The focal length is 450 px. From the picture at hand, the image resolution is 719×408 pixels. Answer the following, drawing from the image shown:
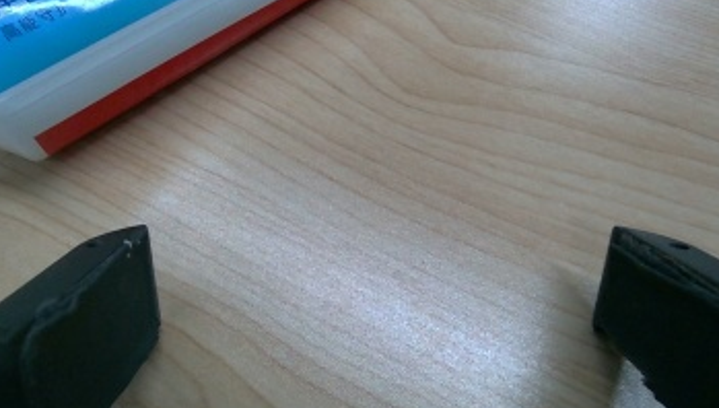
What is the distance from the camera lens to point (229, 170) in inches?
4.48

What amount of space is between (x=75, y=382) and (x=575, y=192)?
0.367 feet

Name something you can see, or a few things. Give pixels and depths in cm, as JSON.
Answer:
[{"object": "toothpaste tube", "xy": [95, 48], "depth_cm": 9.6}]

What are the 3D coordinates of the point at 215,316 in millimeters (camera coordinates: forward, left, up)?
(96, 32, -25)

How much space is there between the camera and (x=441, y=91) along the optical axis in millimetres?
128

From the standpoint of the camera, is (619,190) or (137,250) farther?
(619,190)

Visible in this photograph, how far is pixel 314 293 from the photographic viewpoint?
10.0cm

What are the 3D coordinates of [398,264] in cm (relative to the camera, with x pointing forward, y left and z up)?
(10.4, -0.9, -1.4)

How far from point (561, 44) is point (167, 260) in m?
0.13

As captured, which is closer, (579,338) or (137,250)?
(137,250)

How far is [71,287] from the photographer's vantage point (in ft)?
0.19

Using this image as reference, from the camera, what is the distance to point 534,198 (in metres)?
0.11

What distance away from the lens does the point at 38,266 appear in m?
0.10

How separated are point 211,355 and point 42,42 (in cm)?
7.4

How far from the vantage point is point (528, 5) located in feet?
0.48

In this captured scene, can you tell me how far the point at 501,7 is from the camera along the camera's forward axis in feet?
0.48

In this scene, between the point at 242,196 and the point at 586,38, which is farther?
the point at 586,38

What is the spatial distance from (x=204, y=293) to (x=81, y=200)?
0.136ft
